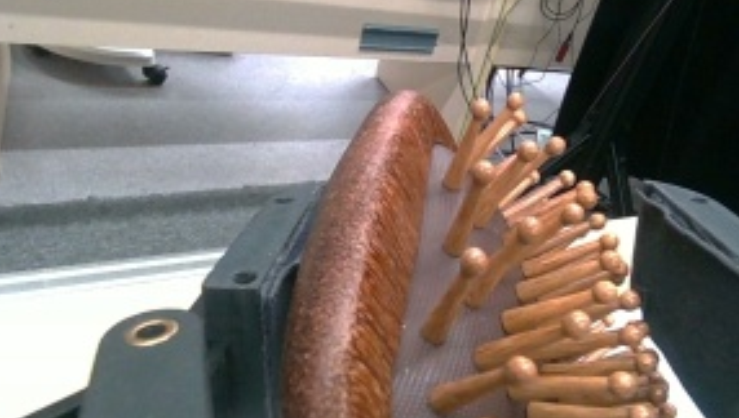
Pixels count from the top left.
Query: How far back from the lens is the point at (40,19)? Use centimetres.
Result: 112 cm
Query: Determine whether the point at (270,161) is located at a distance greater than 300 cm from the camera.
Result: no
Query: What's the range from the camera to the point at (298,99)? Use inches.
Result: 72 in
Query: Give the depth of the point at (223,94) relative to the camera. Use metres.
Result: 1.77 m
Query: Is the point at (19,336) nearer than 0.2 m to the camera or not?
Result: no
